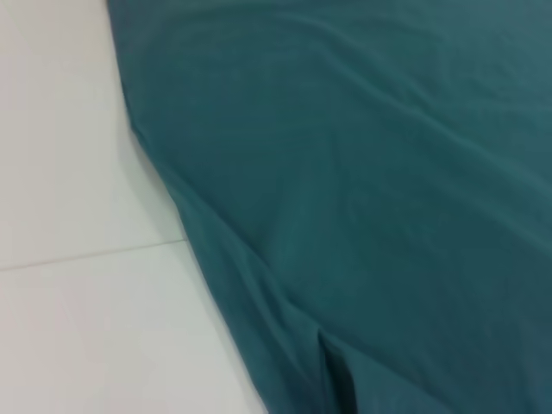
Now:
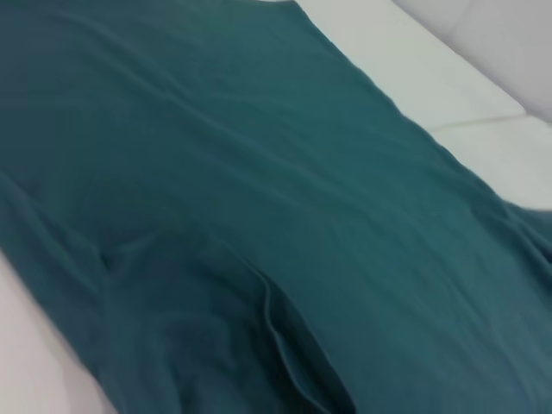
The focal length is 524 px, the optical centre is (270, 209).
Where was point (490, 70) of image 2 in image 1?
out of view
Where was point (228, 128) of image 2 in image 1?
[485, 151]
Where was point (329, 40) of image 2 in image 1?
out of view
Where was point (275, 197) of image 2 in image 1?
[550, 251]
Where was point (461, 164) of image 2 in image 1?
out of view
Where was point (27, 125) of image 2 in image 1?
[255, 156]
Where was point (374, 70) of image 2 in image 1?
out of view
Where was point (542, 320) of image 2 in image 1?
out of view
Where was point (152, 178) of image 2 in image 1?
[386, 222]
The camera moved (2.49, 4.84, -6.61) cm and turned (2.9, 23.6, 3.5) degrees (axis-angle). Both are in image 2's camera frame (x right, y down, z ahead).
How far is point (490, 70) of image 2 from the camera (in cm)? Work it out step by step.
Match in image 1: out of view, so can't triangulate
Depth ≈ 87.7 cm
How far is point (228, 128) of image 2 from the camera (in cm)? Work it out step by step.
Match in image 1: (485, 151)
Lens distortion: small
Corrected for the turn = (485, 151) rotated by (-2.9, -23.6, -3.5) degrees = (255, 176)
Shift in y = 176 − 128 = 48 px
Pixels from centre = 176 − 209 = -33 px
Depth = (focal length × move down − pixels from centre × move ahead) ÷ shift = (524 × 4.84 − (-33) × (-6.61)) ÷ 48 = (2536.16 − 218.13) ÷ 48 = 2318.03 ÷ 48 = 48.3 cm
